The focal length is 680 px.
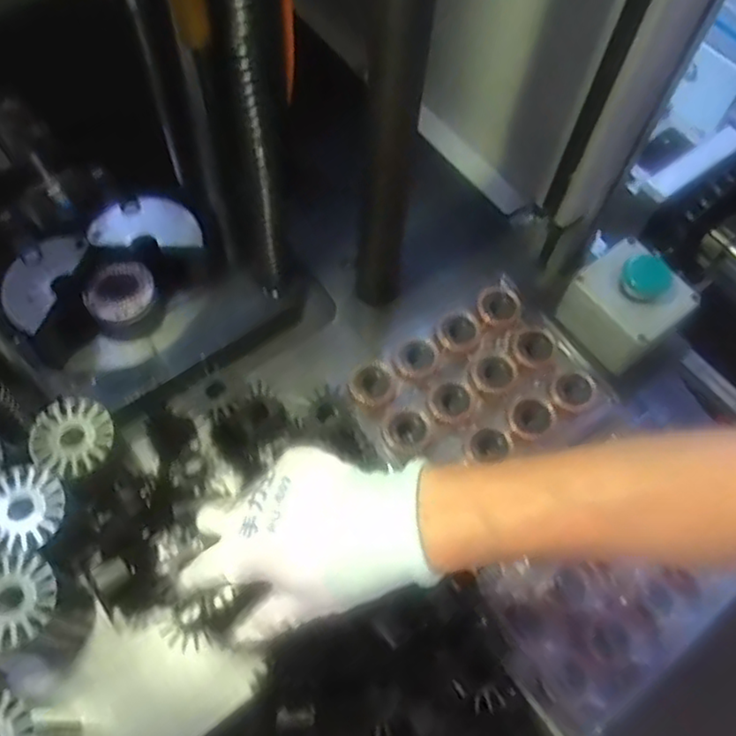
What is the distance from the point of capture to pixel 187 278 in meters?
0.554

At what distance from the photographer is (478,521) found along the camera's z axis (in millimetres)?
332

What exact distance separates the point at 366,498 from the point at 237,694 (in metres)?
0.195

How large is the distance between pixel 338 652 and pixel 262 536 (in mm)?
151

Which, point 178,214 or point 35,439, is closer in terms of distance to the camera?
point 35,439

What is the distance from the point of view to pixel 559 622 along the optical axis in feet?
1.652

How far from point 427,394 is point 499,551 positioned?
214mm

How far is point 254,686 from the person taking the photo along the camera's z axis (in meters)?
0.453

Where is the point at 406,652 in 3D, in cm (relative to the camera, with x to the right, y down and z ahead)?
(2.5, 18.4, 43.9)

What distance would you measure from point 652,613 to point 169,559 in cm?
35.1

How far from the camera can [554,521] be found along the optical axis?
0.326 metres

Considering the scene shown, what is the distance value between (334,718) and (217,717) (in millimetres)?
76

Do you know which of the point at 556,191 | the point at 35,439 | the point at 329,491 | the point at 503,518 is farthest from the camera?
the point at 556,191

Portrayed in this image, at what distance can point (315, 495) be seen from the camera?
363 millimetres

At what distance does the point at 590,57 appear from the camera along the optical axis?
43.8 centimetres

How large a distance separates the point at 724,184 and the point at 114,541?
0.598m

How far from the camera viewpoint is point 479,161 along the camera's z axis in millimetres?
672

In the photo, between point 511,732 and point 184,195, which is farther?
point 184,195

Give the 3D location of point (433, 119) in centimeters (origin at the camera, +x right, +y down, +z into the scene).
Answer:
(6.7, -25.1, 68.6)

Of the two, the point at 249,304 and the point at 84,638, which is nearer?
the point at 84,638

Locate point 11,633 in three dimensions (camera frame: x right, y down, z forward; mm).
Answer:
(-205, 153, 390)

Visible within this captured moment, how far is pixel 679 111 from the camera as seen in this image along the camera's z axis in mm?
1003

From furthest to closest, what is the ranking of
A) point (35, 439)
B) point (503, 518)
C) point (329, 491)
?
point (35, 439) > point (329, 491) > point (503, 518)
